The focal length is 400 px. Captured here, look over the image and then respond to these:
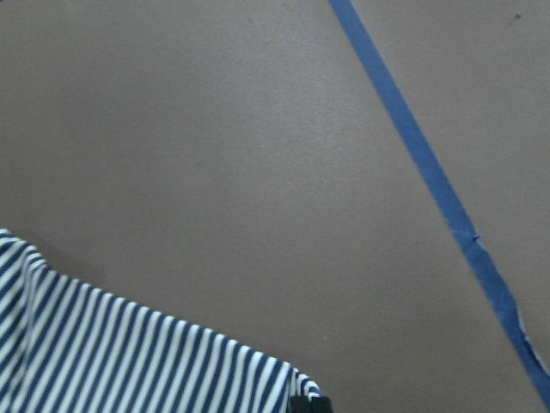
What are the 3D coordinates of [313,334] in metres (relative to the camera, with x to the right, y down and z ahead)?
(0.016, 0.056, 0.173)

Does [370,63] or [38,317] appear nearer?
[38,317]

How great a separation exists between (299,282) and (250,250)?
0.027 meters

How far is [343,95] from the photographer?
0.199 metres

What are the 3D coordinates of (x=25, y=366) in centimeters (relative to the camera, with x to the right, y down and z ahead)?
(-10.8, 7.0, 17.1)

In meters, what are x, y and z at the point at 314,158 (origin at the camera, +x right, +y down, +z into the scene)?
(0.019, -0.023, 0.193)

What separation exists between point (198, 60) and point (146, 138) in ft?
0.165

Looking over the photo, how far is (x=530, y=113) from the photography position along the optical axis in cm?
18.8

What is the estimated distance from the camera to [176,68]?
8.35 inches

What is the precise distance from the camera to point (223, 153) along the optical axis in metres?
0.198

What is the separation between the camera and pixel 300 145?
19.5 cm

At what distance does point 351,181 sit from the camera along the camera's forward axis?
188 mm

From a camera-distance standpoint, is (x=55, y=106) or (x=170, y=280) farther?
(x=55, y=106)

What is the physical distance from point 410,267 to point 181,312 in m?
0.105

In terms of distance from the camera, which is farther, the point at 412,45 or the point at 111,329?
the point at 412,45

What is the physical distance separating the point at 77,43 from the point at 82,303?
144 millimetres

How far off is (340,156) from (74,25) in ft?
0.554

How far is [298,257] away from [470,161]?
0.092 m

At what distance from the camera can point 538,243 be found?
6.83 inches

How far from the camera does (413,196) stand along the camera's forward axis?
18.4cm

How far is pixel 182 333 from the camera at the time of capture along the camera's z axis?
171mm
